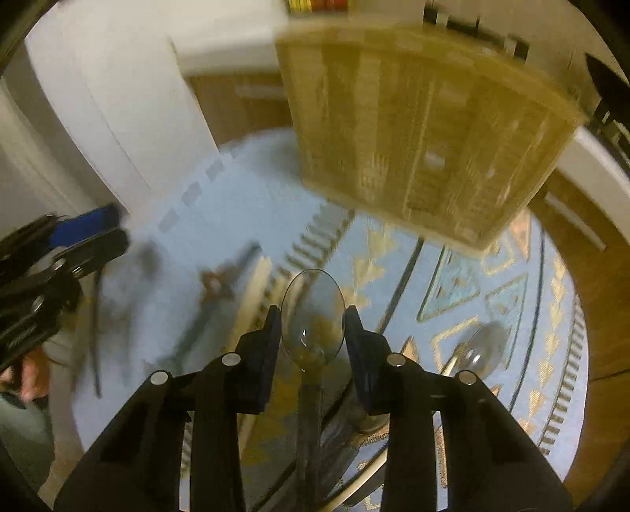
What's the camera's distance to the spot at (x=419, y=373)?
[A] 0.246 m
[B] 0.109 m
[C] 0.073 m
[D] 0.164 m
[C] 0.073 m
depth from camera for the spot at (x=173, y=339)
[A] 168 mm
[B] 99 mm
[A] 168 mm
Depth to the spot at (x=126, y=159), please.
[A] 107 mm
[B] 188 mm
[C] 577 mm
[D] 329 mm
[D] 329 mm
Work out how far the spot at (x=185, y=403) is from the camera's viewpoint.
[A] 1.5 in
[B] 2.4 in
[B] 2.4 in
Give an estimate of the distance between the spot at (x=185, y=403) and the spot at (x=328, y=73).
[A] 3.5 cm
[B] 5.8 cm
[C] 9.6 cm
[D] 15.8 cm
[D] 15.8 cm
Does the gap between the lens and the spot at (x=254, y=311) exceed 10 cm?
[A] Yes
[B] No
[A] Yes
